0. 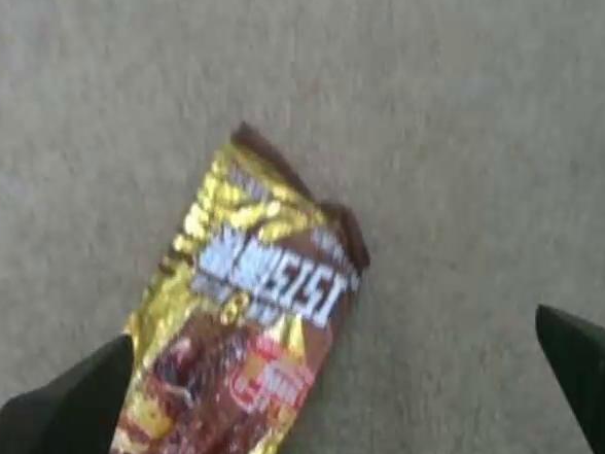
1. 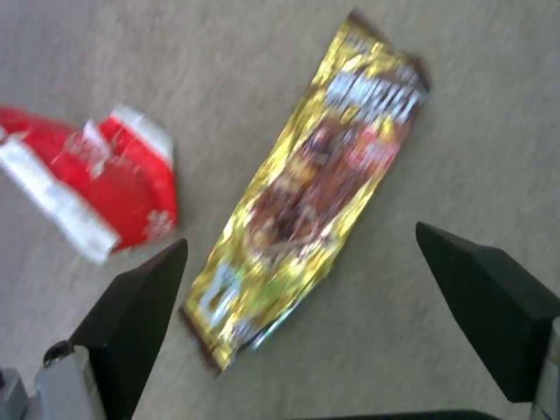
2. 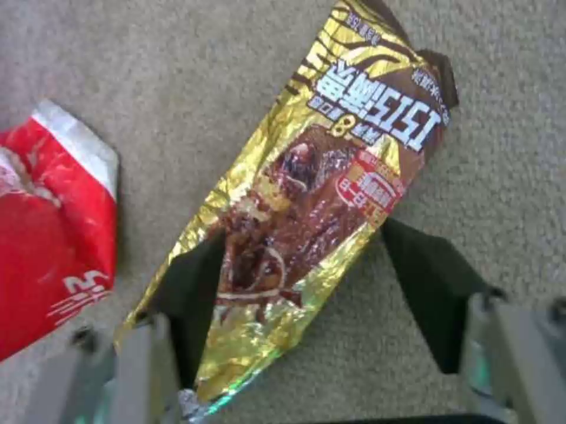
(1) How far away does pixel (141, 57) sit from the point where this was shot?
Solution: around 17.7 centimeters
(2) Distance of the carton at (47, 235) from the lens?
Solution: around 13.5 centimeters
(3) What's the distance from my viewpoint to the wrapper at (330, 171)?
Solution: around 11.8 centimeters
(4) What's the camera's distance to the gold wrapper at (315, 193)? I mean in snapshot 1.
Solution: around 18.4 centimeters
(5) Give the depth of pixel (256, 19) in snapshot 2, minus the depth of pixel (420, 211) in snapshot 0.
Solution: -3.9 centimeters
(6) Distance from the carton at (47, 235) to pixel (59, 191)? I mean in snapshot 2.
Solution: around 2.8 centimeters
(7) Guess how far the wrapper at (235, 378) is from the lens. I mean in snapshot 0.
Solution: around 17.1 centimeters
